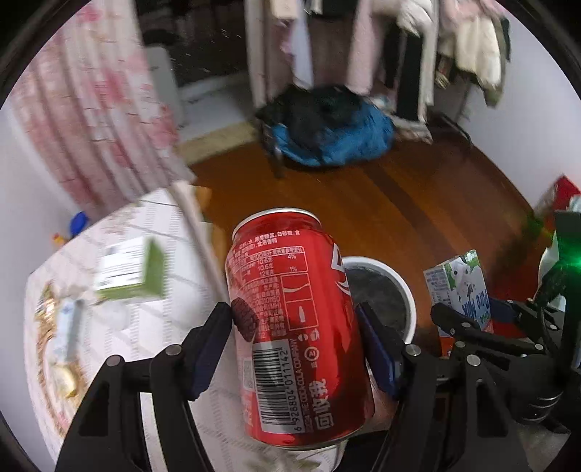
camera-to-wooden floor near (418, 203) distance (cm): 90.4
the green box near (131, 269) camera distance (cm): 21.7
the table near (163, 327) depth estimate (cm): 23.6
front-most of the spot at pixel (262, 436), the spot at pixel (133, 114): spot at pixel (262, 436)
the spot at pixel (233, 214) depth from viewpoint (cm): 89.0
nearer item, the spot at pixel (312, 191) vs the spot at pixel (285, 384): spot at pixel (285, 384)
